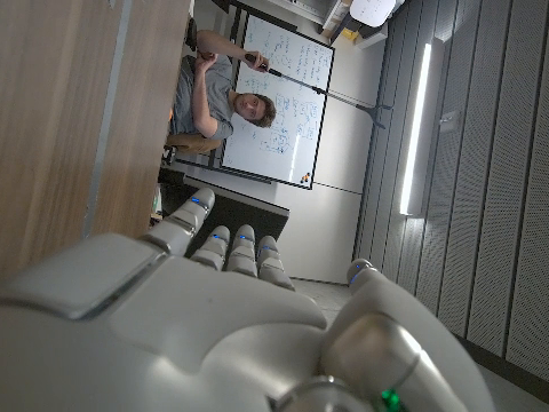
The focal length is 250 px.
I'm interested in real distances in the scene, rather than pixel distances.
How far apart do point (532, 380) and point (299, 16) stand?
9.411 feet

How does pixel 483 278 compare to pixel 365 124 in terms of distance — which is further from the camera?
pixel 365 124

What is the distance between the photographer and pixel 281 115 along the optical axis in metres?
2.171

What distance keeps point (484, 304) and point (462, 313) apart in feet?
0.465

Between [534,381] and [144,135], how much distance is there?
1.691 m

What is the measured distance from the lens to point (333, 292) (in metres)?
2.247

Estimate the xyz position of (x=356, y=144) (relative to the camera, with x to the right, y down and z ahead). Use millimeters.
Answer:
(868, -593, 2612)

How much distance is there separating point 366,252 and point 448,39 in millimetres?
1734

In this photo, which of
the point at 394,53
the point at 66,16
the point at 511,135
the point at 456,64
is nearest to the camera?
the point at 66,16

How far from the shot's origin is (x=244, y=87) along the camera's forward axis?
2.109 metres

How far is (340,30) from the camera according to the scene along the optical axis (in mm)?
2312

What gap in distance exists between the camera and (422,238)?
5.803 ft

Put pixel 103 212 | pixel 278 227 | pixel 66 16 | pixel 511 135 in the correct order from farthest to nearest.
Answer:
pixel 511 135 > pixel 278 227 > pixel 103 212 > pixel 66 16

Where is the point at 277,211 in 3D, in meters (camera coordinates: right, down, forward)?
(0.012, 0.015, 0.760)

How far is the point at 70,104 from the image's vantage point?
0.734 feet

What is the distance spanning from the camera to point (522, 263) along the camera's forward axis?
1.137 m

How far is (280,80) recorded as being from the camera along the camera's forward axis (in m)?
2.169

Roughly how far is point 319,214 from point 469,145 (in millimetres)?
1355

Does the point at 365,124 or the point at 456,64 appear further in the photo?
the point at 365,124

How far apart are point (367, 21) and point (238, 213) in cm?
203.4

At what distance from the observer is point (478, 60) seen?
1551 mm

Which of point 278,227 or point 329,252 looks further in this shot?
point 329,252

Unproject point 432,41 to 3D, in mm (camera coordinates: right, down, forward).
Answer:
(1178, -1123, 1811)
